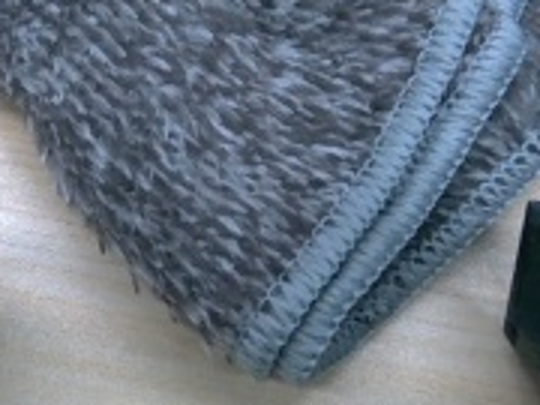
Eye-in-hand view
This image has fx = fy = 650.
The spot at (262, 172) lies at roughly 9.3cm from the camera.
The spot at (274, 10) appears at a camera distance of 10.7cm.
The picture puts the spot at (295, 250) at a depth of 8.8cm.
